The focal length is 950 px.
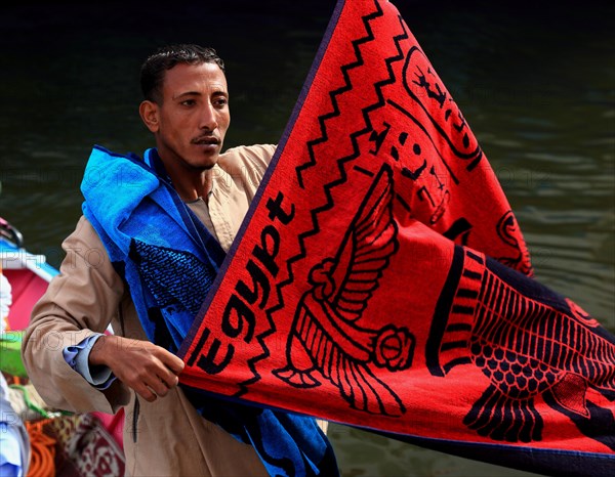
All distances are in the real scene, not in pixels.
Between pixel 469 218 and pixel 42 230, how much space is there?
5301mm

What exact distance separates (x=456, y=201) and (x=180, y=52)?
0.83 meters

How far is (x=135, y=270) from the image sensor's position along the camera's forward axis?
2.21 meters

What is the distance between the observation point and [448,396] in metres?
2.39

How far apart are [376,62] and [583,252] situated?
4644 mm

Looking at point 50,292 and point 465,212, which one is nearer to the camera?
point 50,292

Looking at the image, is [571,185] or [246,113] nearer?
[571,185]

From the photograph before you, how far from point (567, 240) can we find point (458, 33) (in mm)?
5691

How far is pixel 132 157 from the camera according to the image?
7.76ft

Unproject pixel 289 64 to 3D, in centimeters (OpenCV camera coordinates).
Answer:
(-20, -198, 1080)

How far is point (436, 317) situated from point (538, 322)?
33 centimetres

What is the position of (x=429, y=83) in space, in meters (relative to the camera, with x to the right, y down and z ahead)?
(0.33, -0.41, 2.53)

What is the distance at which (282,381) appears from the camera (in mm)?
2199

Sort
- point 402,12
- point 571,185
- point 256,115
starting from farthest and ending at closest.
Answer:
point 402,12, point 256,115, point 571,185

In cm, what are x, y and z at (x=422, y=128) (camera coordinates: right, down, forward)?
(30, -29, 246)

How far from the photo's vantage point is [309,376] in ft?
7.37

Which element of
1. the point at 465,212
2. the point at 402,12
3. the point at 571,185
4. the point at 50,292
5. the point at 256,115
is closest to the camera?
the point at 50,292

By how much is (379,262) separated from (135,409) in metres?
0.71

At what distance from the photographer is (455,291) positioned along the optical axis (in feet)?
7.94

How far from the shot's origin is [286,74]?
1052 centimetres

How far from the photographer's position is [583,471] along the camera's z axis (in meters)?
2.52

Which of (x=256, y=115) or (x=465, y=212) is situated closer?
(x=465, y=212)

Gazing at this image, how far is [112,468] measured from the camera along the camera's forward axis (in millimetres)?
4047
